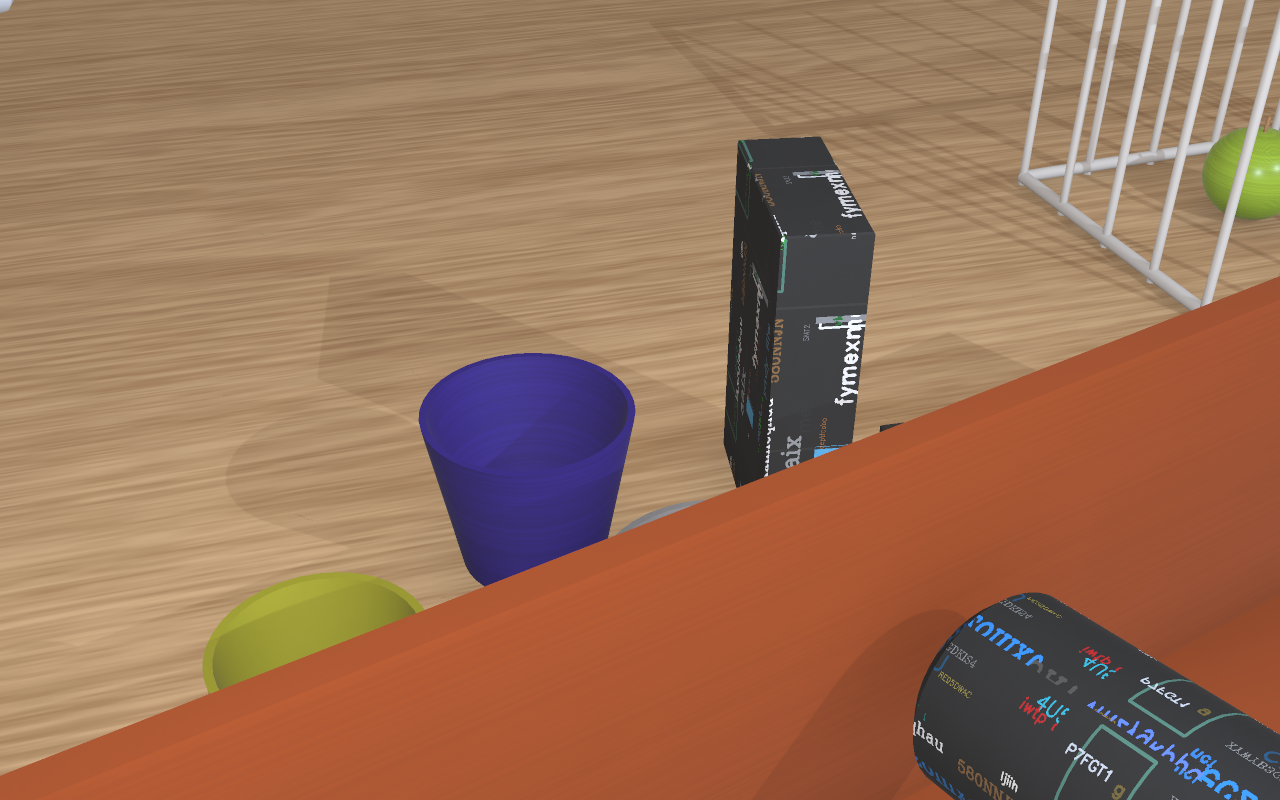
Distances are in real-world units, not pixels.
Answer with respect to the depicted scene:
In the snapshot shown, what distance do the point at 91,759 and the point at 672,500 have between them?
37.8 centimetres

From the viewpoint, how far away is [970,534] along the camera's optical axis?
17.64 inches

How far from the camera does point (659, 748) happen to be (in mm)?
414

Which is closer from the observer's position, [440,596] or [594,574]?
[594,574]

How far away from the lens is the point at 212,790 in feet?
1.07

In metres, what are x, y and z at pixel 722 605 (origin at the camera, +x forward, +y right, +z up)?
(0.396, 0.023, -0.058)

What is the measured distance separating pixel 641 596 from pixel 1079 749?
128 mm

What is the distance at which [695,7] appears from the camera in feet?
4.09

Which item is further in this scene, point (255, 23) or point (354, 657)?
point (255, 23)

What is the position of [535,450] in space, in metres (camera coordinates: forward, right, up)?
(0.641, -0.048, -0.023)

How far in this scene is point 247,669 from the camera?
0.46 meters

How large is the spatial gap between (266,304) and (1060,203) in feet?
1.65

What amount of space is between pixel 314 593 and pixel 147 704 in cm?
13.4

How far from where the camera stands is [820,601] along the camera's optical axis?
1.382 feet

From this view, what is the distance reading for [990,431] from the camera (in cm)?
42.6

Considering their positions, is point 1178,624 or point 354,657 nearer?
point 354,657

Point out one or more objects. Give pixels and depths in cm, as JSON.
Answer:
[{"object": "box", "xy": [793, 307], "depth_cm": 54.9}]

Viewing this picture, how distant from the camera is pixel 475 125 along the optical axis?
1.03 metres
